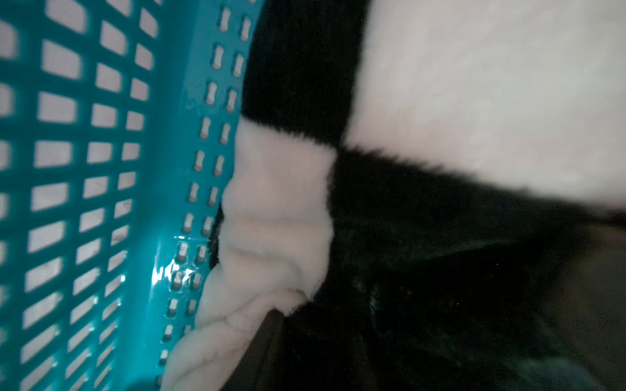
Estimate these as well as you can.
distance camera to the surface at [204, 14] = 0.094 m
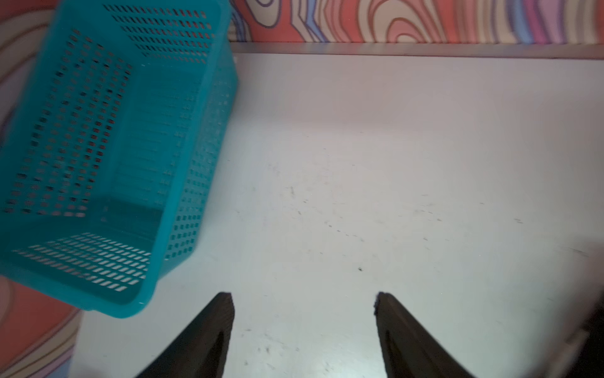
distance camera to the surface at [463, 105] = 0.289 m
